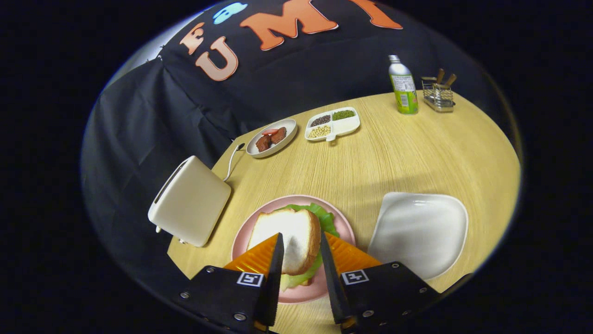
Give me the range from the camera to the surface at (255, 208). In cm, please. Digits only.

32.1

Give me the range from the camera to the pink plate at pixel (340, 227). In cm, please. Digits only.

18.6

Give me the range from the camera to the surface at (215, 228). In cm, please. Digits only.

33.2

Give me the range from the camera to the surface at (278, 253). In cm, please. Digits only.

10.6

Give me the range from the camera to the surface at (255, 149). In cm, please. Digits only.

52.8

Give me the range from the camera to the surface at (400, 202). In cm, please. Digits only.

17.7

